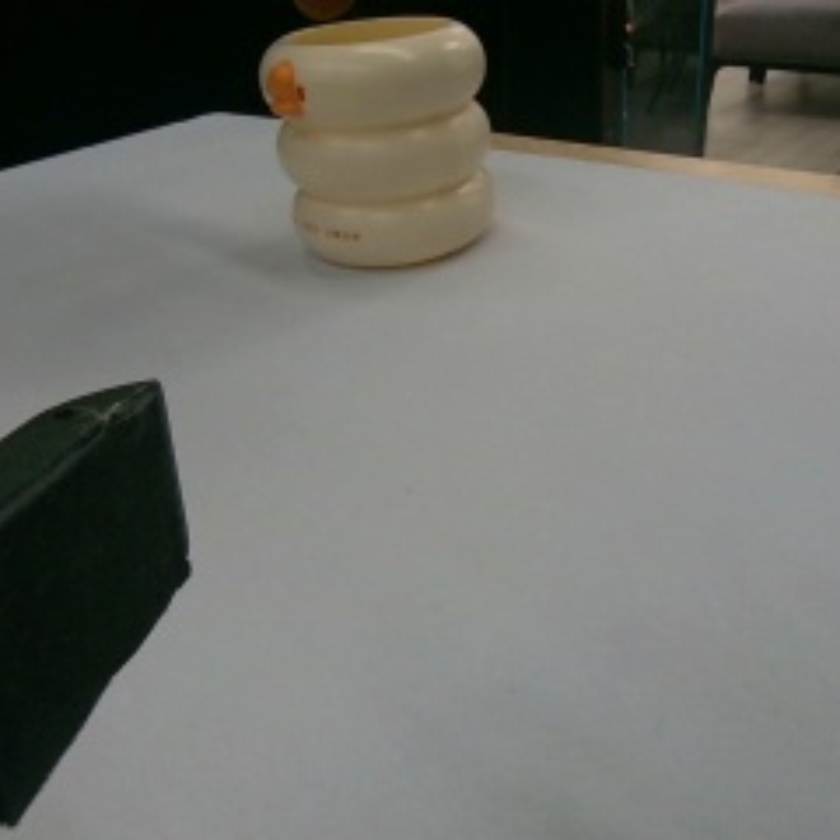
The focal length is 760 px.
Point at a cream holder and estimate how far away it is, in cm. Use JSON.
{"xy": [386, 141], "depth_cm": 33.4}
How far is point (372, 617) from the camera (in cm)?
19.0
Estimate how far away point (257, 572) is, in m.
0.207
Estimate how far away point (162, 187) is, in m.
0.514
